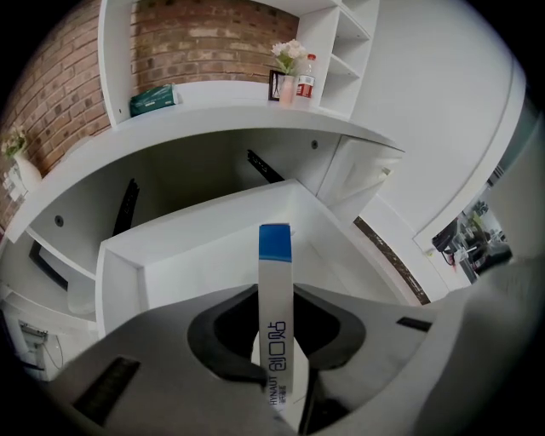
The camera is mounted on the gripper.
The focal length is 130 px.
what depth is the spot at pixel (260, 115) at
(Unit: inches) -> 2.9 in
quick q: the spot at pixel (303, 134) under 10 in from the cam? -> yes
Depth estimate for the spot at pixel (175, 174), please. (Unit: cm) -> 41.6 cm
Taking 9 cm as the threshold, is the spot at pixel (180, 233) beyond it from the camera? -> yes
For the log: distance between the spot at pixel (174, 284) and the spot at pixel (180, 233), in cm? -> 8.7 cm
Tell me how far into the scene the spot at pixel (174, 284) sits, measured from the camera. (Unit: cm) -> 16.3 cm
